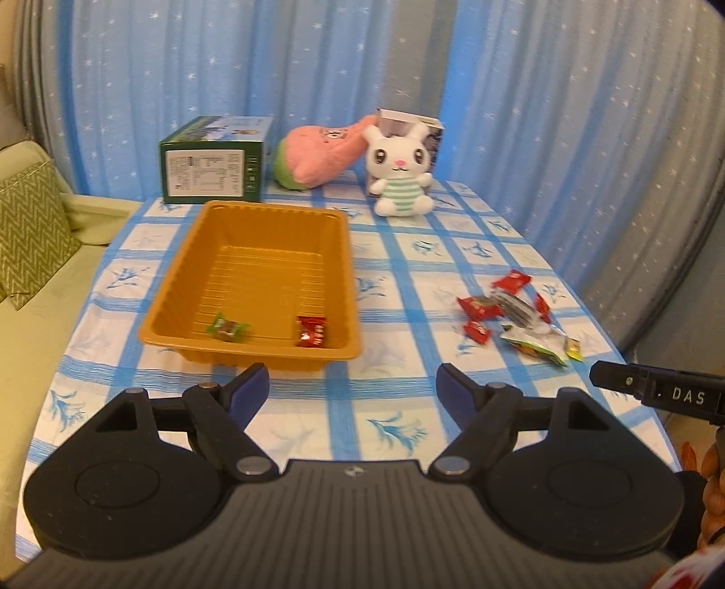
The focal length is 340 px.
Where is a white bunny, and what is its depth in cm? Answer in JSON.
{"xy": [398, 162], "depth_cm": 60.0}
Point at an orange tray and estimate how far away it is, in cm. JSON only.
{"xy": [258, 264], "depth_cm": 47.4}
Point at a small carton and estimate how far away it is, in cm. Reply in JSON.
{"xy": [393, 123], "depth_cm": 62.8}
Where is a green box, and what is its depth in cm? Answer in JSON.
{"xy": [215, 158], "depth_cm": 55.0}
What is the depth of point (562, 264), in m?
1.056
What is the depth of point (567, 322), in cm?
48.6
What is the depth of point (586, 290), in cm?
113.9
